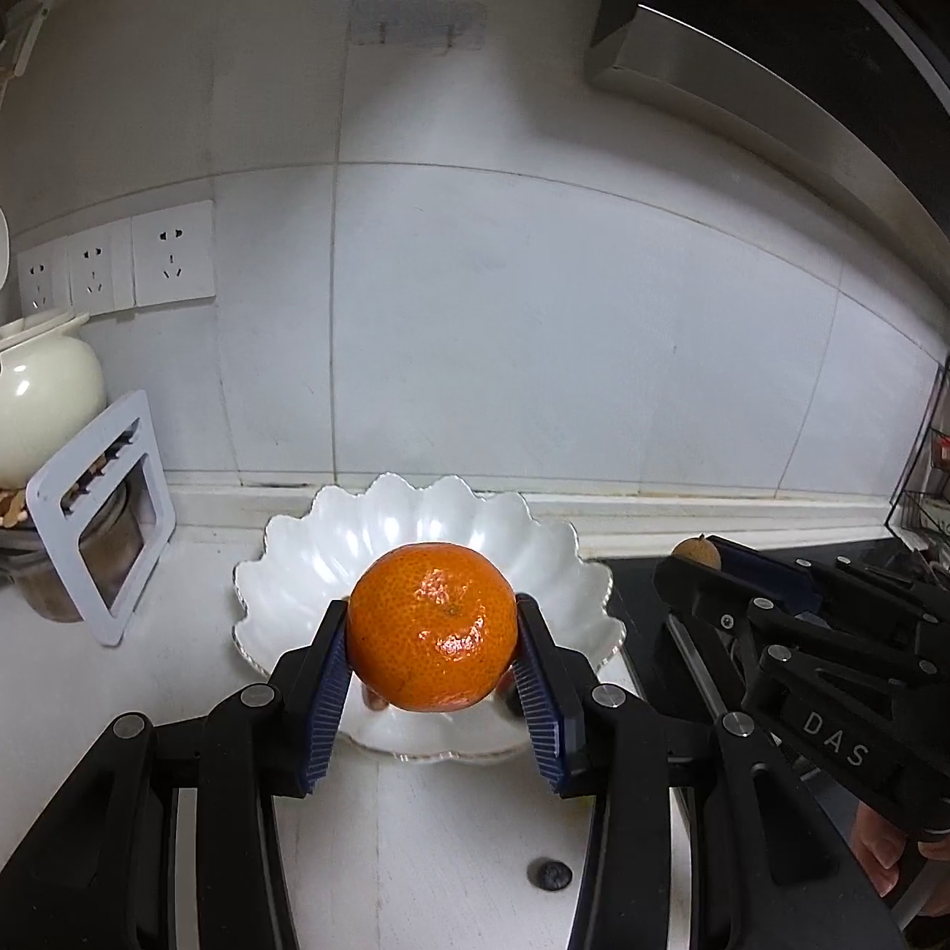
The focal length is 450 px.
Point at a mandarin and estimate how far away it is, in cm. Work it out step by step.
Location: (430, 612)
Edge pixels: (347, 627), (517, 627)
Span in the image = 517 - 347 = 170 px
Real span ≈ 4.0 cm
Distance = focal length · real span / span in the image = 450 · 4.0 / 170 = 10.6 cm
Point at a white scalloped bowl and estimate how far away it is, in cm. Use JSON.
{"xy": [317, 555], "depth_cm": 37.5}
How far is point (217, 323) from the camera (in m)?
0.353
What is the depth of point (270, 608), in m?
0.312
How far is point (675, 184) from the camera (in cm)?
29.6
